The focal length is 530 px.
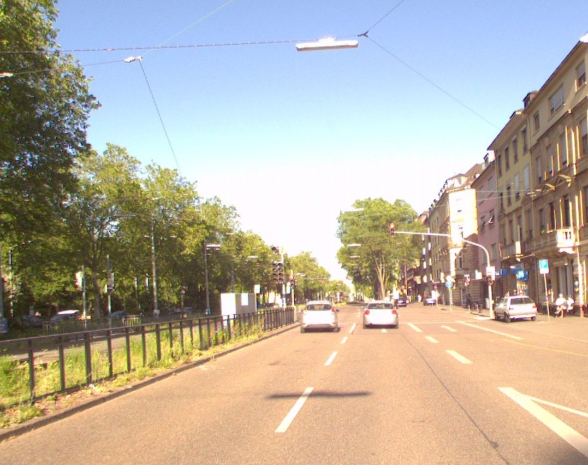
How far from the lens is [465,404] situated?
7.14 meters

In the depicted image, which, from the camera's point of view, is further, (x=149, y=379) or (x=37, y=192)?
(x=37, y=192)

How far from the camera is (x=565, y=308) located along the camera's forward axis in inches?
1086

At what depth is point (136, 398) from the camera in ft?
28.7

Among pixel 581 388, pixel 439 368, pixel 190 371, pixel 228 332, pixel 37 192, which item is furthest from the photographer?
pixel 37 192

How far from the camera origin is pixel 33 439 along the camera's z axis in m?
6.40

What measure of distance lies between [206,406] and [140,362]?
505cm

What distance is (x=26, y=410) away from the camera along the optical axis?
713cm

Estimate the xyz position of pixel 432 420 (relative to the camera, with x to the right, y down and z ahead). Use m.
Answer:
(1.74, 2.31, 6.25)

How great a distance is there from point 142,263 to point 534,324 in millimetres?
46080

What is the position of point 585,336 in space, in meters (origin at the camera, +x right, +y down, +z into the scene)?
(10.56, 3.64, 17.55)

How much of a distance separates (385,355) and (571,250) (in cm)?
1969

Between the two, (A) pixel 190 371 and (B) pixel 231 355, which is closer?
(A) pixel 190 371

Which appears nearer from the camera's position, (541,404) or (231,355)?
(541,404)

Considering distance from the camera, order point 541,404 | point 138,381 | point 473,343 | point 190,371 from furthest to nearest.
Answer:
point 473,343 > point 190,371 > point 138,381 > point 541,404

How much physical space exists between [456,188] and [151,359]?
6304 centimetres

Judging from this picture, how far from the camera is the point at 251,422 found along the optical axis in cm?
663

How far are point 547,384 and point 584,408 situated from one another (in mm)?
2081

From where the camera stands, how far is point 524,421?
5.96 meters

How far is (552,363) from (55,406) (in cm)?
970

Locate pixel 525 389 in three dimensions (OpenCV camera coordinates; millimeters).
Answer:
(3749, 2484, 7894)

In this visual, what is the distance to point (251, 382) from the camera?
32.0ft

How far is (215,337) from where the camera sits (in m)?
15.9
